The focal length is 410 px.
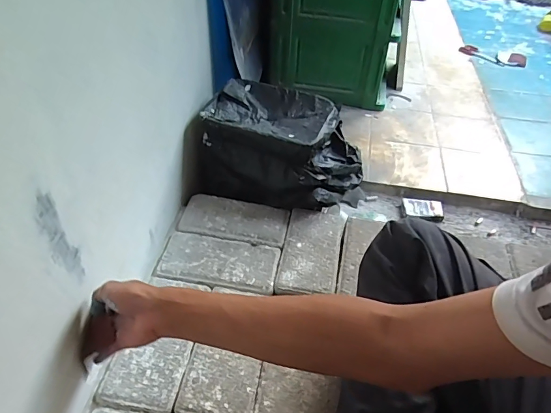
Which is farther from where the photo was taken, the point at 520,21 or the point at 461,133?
the point at 520,21

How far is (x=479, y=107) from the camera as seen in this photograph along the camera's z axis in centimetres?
140.2

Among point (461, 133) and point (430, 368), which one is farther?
point (461, 133)

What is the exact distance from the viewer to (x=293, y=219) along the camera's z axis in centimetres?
83.7

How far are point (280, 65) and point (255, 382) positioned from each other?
3.266 ft

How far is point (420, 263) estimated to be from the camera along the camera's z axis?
1.760ft

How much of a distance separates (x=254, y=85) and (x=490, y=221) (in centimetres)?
67.4

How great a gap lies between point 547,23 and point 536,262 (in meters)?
1.86

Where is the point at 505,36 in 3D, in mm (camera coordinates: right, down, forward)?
(1097, -815, 1946)

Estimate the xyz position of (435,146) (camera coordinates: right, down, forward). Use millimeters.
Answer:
(469, -175, 1198)

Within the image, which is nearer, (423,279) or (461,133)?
(423,279)

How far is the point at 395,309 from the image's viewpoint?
36.7 centimetres

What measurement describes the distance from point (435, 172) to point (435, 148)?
0.11 meters

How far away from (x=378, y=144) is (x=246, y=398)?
2.805 ft

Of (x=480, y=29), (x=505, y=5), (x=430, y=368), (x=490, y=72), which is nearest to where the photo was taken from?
(x=430, y=368)

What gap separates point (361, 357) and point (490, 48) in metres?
1.90

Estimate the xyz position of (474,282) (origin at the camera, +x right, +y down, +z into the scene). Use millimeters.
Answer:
(262, 100, 536)

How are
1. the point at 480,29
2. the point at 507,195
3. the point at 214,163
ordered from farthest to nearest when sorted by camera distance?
the point at 480,29 > the point at 507,195 > the point at 214,163

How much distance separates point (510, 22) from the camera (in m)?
2.15

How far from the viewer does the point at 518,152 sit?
119.8cm

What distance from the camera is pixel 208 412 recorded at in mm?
560

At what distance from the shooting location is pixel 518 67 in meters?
1.66

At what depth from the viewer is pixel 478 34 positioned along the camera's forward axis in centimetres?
198.0
